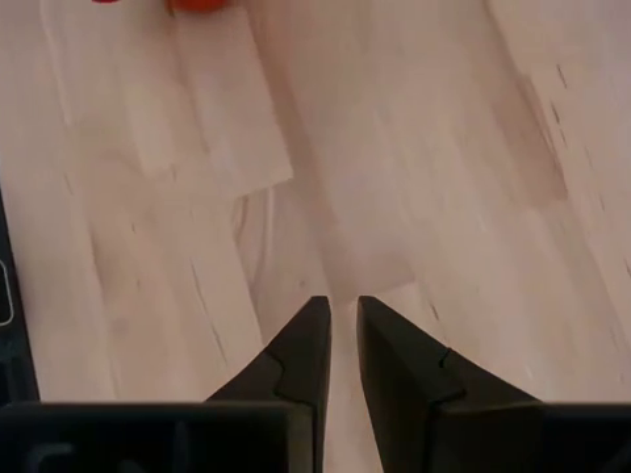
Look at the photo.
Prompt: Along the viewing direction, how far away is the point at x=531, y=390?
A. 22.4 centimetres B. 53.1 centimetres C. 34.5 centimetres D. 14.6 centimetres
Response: A. 22.4 centimetres

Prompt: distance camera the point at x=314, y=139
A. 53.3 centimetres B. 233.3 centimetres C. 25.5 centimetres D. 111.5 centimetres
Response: C. 25.5 centimetres

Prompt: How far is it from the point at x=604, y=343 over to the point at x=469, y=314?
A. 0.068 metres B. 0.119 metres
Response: A. 0.068 metres

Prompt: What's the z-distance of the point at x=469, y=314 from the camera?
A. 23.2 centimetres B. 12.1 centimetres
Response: A. 23.2 centimetres

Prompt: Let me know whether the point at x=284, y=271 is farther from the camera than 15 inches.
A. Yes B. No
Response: B. No

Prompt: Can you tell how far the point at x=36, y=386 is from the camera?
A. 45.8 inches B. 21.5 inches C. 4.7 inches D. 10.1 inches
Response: D. 10.1 inches

